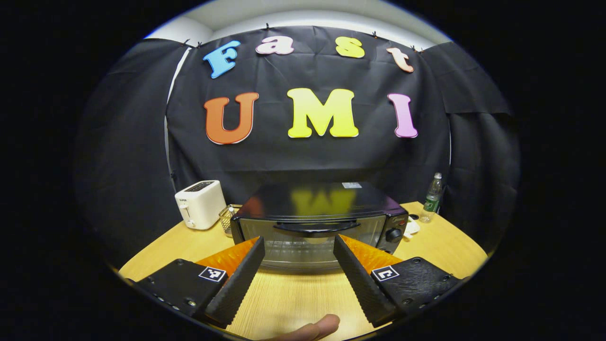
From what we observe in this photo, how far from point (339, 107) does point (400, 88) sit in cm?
43.6

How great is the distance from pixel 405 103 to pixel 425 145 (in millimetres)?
292

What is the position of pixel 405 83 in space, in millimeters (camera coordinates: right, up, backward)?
(606, 596, -570)

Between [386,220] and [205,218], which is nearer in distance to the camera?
[386,220]

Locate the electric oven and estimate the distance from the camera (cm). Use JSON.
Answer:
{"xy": [320, 222], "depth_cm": 21.6}

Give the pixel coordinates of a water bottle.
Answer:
(432, 197)

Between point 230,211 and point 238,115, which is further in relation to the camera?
point 238,115

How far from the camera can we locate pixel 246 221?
221 millimetres

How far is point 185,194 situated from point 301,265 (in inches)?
16.33

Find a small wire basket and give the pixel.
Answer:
(227, 218)

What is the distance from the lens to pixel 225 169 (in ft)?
2.15

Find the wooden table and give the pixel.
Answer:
[440, 246]

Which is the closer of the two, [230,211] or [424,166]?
[230,211]

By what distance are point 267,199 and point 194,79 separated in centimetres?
90.4

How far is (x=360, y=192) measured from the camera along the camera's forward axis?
1.067ft

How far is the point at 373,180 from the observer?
667 millimetres

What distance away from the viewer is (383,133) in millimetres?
629

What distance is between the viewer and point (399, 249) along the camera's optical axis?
29.5 centimetres

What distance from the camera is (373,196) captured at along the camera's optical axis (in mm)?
291

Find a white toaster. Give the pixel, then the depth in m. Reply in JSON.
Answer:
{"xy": [200, 203], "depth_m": 0.395}

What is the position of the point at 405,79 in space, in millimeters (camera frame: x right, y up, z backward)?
(624, 633, -562)

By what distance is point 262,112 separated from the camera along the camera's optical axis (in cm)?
62.0
